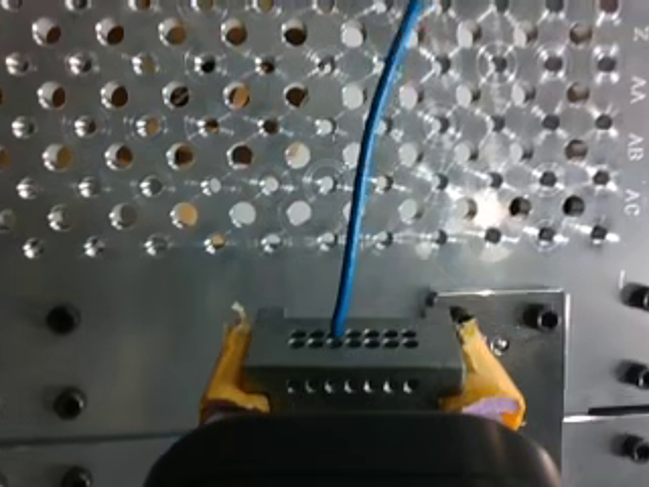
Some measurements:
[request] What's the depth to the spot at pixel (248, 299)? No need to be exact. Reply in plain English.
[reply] In this image, the depth of the spot at pixel (248, 299) is roughly 22 cm.
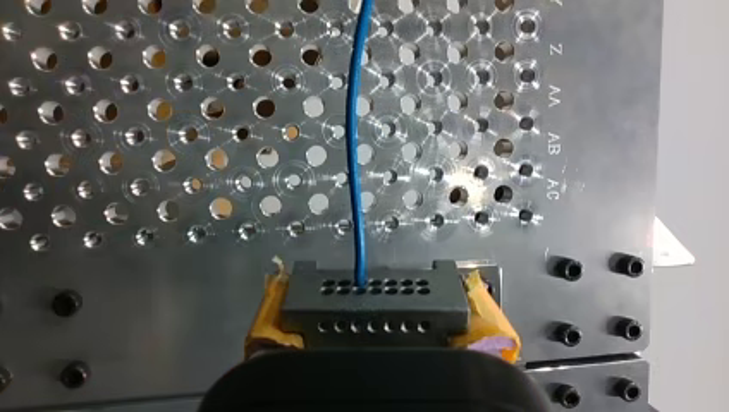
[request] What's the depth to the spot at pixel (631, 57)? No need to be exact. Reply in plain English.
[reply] In this image, the depth of the spot at pixel (631, 57) is roughly 22 cm.
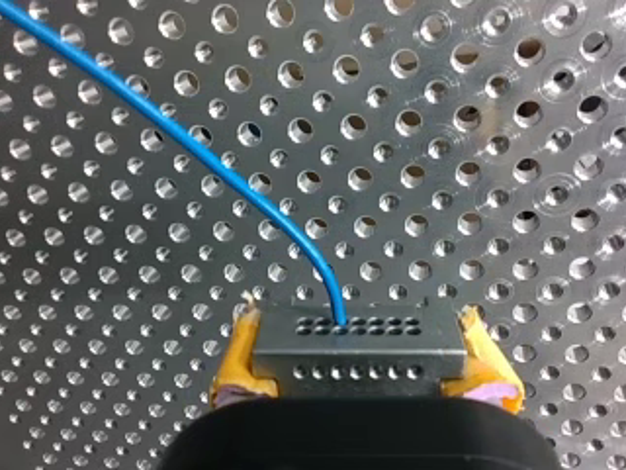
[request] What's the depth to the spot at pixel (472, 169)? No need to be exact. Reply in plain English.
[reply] In this image, the depth of the spot at pixel (472, 169) is roughly 21 cm.
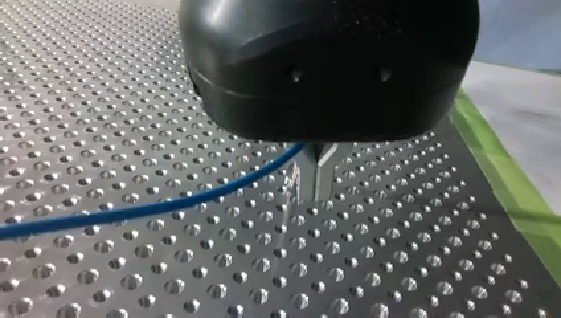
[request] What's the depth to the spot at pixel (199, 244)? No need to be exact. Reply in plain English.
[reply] In this image, the depth of the spot at pixel (199, 244) is roughly 22 cm.
